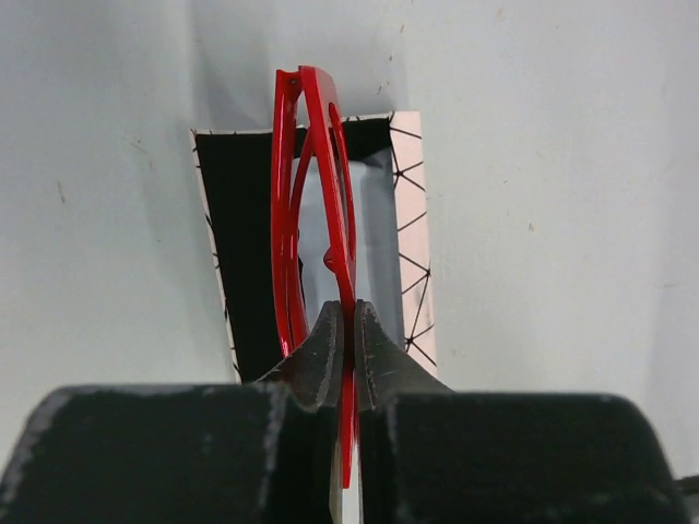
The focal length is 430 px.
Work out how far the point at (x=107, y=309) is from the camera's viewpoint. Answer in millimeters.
About 206 mm from the camera.
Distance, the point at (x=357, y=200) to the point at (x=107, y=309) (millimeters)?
Straight line: 135 mm.
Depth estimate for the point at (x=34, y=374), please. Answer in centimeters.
About 20.5 cm.
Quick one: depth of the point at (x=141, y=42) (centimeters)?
I'd say 18.7 cm.
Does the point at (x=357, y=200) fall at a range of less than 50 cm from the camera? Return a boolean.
True
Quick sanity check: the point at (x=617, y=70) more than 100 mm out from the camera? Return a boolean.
True
